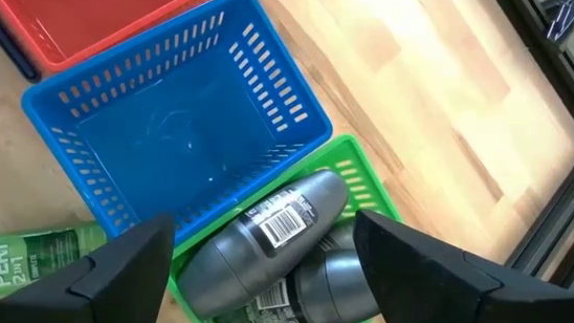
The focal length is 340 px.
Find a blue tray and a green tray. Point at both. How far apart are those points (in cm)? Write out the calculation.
Blue tray: at (178, 131), depth ≈ 25.5 cm
Green tray: at (367, 184), depth ≈ 23.9 cm
Difference across the image ≈ 14.0 cm
Depth difference = 25.5 - 23.9 = 1.6 cm
Total distance = sqrt(difference across the image^2 + depth difference^2) = sqrt(14.0^2 + 1.6^2) = 14.1 cm
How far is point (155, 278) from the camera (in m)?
0.087
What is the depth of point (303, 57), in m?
0.292
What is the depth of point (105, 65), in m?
0.195
